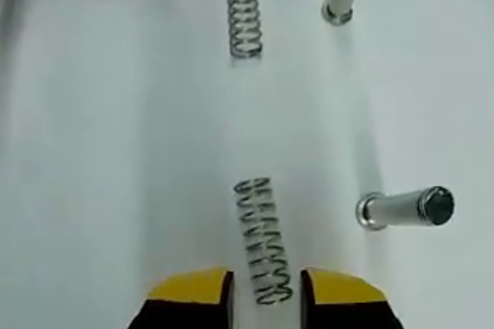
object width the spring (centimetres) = 1.7
